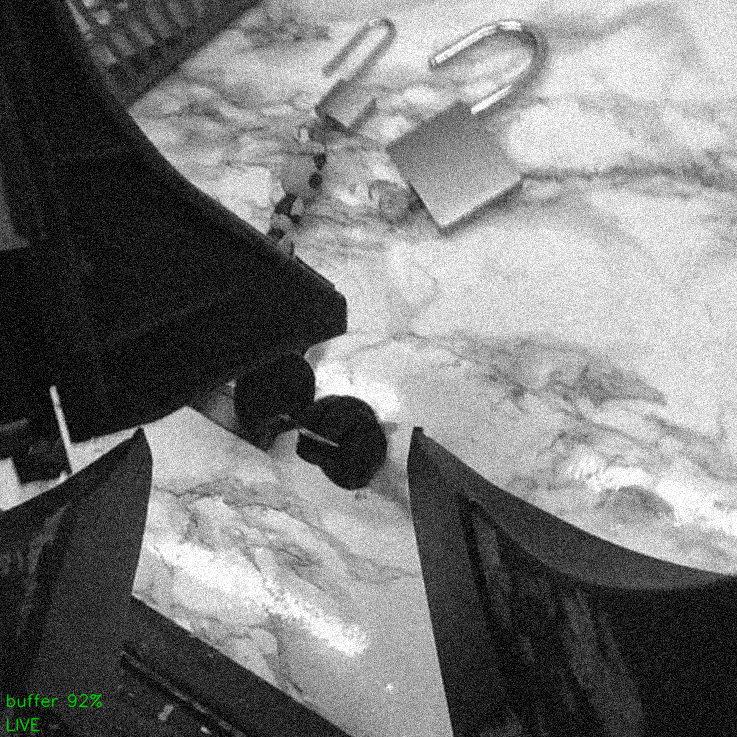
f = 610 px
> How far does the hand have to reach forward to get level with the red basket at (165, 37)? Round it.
Around 36 cm to go.
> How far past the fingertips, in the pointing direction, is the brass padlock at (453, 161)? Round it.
Around 22 cm forward.
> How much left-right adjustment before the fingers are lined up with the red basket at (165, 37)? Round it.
9 cm left, roughly.
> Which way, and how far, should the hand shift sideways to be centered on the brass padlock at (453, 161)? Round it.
9 cm right to line up with the brass padlock at (453, 161).
